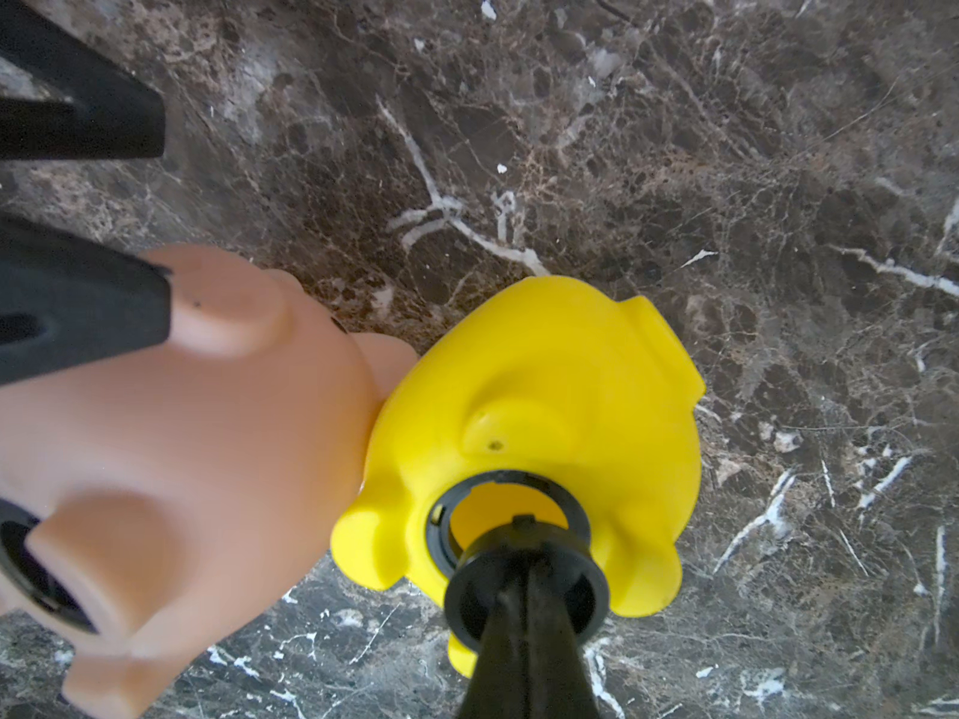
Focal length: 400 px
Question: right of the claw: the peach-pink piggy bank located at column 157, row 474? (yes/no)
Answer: no

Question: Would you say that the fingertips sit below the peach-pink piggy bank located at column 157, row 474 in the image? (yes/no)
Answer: yes

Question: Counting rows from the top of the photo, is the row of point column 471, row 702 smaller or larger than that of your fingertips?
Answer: larger

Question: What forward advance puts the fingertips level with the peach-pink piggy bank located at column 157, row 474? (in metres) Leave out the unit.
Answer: 0.006

